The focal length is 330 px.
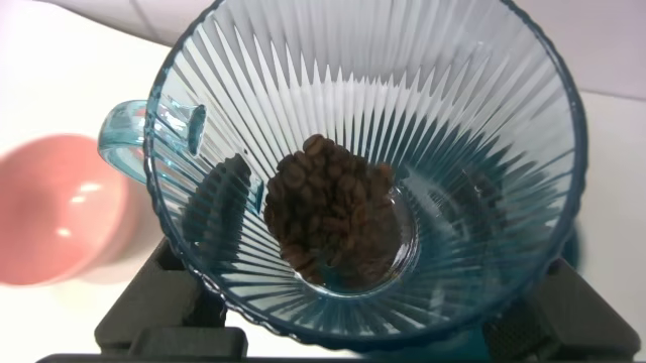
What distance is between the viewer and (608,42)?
344mm

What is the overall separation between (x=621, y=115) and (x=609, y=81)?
0.163 ft

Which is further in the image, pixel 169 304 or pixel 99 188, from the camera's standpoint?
pixel 99 188

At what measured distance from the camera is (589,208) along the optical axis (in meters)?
0.368

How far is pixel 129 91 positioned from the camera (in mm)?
434

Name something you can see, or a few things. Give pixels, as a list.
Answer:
- cup (455,120)

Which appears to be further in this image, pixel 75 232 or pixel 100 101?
pixel 100 101

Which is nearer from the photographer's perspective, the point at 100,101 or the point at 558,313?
the point at 558,313

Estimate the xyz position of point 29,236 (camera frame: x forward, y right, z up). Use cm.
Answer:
(33.1, -29.7, -5.2)

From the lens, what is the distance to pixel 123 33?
47.1 cm

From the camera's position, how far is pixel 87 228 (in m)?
0.358

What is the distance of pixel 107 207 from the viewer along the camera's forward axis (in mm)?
363

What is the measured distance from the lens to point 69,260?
33.2cm

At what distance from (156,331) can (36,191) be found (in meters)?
0.386

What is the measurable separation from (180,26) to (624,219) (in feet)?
1.971

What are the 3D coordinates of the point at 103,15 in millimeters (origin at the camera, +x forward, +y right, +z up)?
(472, -316, 247)

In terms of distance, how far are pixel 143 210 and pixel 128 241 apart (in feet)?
0.144

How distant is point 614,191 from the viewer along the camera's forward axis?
37.5 centimetres
